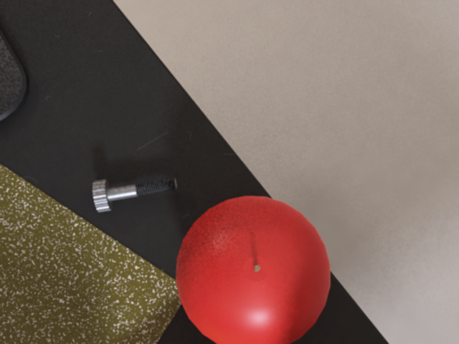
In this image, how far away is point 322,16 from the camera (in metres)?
1.302

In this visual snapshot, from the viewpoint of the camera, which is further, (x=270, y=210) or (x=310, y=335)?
(x=310, y=335)

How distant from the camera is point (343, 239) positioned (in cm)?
118.4

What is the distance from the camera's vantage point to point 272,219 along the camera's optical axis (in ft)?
0.881

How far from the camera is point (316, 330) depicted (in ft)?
1.060

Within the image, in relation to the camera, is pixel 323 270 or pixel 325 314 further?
pixel 325 314

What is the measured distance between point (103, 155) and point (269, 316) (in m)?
0.155

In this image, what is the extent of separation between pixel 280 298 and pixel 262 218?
0.039 metres

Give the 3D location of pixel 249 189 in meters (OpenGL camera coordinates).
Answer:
(0.012, -0.011, -0.342)

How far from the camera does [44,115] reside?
0.352m

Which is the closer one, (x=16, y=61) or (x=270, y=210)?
(x=270, y=210)

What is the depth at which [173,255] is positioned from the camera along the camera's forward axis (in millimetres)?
333

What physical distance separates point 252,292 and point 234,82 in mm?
1043

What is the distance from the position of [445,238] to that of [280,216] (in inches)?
40.26

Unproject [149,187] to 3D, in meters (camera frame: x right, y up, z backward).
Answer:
(-0.048, -0.009, -0.330)

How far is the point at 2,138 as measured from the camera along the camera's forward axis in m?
0.349

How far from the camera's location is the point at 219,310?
259 mm
